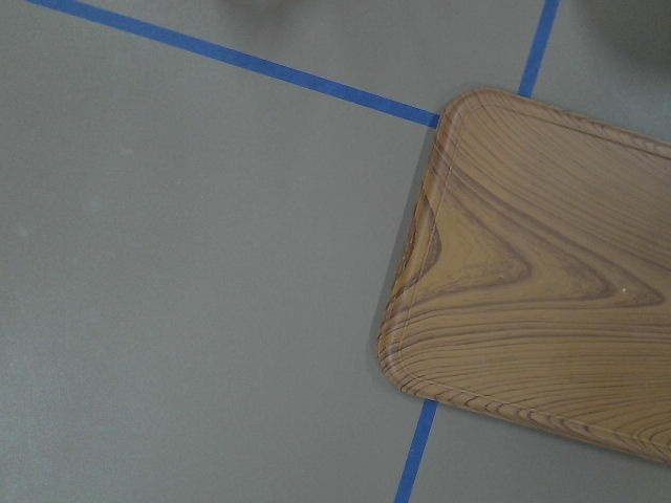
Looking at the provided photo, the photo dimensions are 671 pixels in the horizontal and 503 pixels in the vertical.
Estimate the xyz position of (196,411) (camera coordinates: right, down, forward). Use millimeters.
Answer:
(-93, 105, 326)

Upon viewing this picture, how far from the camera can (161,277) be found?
325 mm

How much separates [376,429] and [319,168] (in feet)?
0.597

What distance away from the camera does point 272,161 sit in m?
0.328

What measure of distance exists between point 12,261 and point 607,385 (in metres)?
0.405

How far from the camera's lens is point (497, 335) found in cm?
32.4

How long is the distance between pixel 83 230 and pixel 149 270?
51 millimetres

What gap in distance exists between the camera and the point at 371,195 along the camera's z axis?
1.086 ft

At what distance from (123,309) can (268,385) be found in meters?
0.109

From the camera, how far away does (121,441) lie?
324mm

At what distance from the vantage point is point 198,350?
0.326 m

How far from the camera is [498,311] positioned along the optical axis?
324mm

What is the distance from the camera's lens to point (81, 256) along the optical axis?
32.2 cm

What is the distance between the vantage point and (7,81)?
1.049 ft

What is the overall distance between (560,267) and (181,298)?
253mm

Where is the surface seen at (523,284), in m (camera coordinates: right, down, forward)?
(0.125, 0.020, 0.324)

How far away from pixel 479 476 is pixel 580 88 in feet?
0.911

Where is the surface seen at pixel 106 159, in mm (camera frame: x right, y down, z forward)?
(-152, -63, 323)
